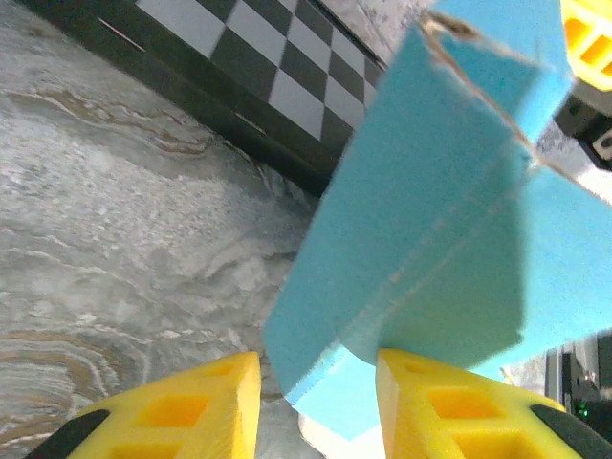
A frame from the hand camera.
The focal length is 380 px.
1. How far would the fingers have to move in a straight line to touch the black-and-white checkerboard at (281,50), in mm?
225 millimetres
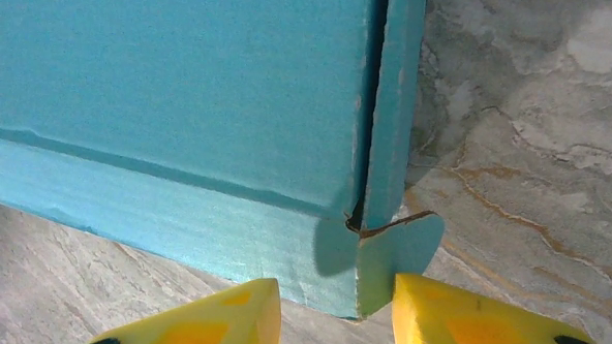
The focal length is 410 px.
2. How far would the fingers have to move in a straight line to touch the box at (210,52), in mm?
67 millimetres
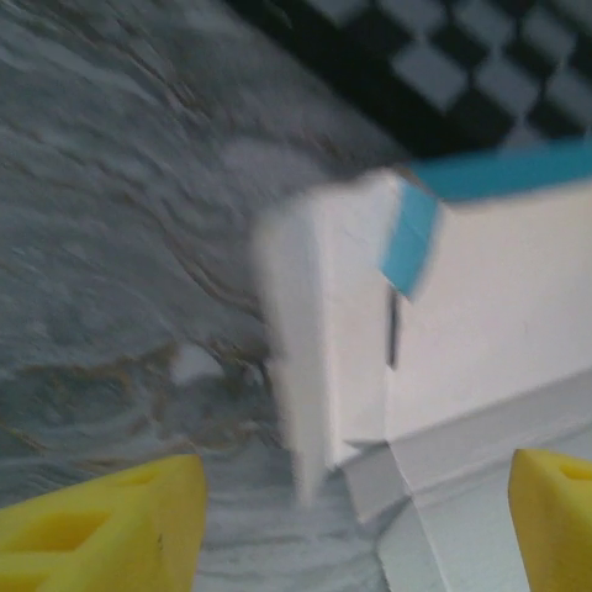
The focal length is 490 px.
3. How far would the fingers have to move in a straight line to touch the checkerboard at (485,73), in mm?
288 millimetres
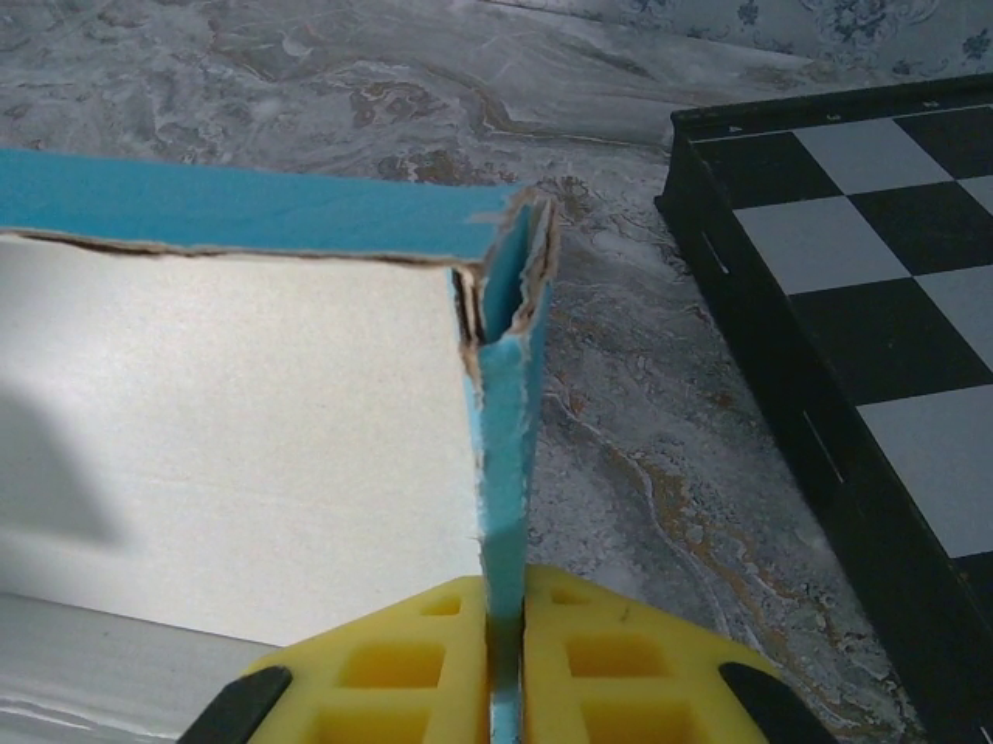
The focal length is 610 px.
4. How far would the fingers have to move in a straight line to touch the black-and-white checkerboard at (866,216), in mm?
178 millimetres
